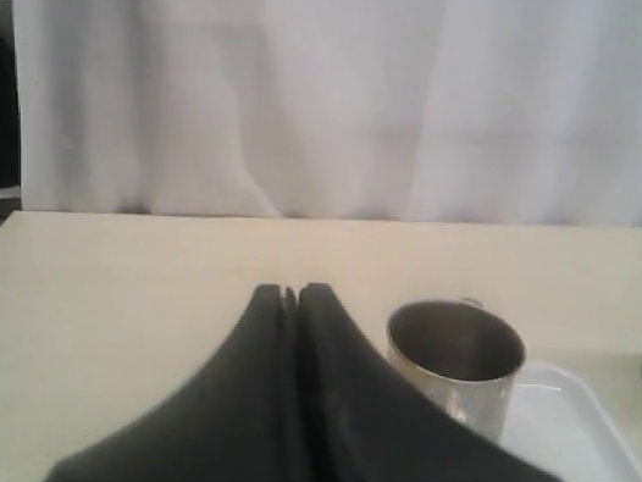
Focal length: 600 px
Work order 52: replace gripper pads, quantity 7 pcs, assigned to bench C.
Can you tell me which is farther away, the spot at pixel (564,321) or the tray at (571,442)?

the spot at pixel (564,321)

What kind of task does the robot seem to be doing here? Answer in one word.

Grasping

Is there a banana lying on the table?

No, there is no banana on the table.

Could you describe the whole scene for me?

A pale tabletop stands in front of a hanging white curtain. A shiny metal cup sits toward the right, by a white tray that is partly out of view. Dark gripper fingers reach in from the bottom of the picture.

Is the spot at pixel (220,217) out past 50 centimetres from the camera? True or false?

true

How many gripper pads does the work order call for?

7 pcs

